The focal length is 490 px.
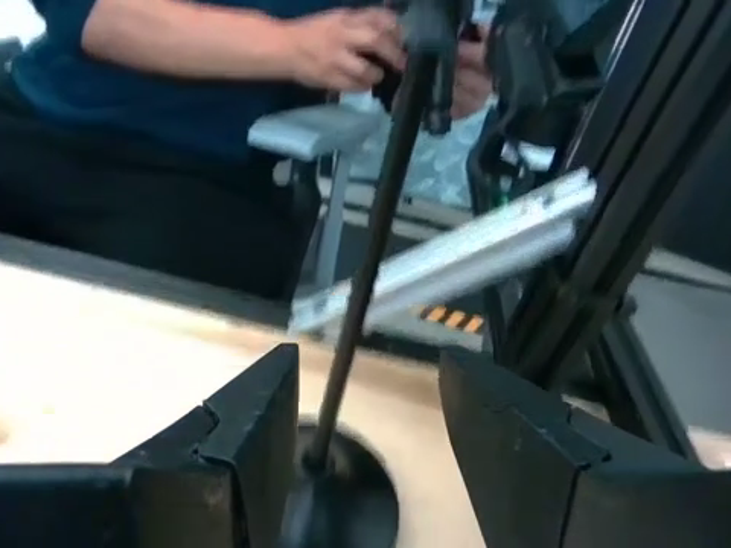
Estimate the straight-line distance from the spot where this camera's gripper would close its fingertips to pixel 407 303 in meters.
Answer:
0.13

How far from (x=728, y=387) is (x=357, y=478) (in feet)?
6.22

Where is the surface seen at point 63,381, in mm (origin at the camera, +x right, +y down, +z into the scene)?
(-157, 56, 242)

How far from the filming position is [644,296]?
2088mm

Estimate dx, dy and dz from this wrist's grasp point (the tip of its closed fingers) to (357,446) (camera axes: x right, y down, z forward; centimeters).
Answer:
(-0.6, 6.2, 12.4)

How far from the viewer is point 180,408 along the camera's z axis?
0.791ft

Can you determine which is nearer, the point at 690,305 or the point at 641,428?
the point at 641,428

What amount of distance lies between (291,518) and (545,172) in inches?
13.06

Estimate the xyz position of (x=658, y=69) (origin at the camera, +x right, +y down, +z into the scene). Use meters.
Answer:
(0.098, -0.069, 0.173)

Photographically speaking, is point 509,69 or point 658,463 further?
point 509,69

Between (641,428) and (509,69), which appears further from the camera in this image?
(509,69)

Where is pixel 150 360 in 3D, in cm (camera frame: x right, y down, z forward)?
(-11.9, 4.8, 26.4)

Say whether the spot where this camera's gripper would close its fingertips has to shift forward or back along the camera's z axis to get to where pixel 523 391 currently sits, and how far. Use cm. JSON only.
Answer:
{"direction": "back", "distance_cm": 2.8}

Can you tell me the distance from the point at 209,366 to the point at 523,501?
8.85 inches

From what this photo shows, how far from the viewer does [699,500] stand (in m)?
0.04

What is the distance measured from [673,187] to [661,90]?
0.108 feet

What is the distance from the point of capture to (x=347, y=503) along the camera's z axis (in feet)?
0.67

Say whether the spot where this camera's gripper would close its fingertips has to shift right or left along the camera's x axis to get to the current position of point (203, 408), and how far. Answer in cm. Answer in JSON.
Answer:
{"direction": "left", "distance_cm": 2.6}

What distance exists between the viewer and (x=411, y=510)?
21.7 cm

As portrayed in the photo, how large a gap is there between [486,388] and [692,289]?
2.50 m

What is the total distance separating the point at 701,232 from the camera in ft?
7.32

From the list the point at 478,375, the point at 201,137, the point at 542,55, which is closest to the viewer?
the point at 478,375

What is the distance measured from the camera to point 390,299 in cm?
24.7

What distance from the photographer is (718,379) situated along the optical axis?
1.71 metres

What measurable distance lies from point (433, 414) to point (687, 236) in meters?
2.42

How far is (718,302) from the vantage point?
2.13 meters

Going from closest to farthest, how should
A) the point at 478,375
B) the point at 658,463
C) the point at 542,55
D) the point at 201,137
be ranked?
the point at 658,463
the point at 478,375
the point at 542,55
the point at 201,137
